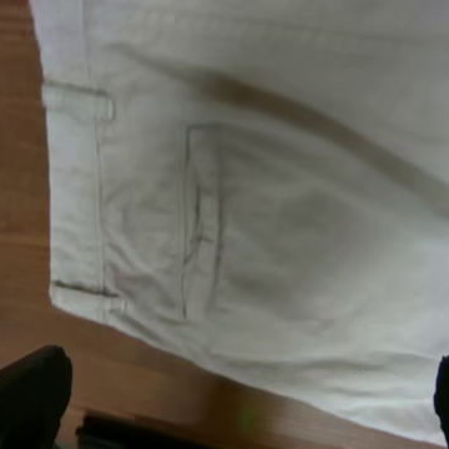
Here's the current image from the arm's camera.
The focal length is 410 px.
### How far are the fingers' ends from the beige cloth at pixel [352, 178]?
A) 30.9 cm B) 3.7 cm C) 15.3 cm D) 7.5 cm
C) 15.3 cm

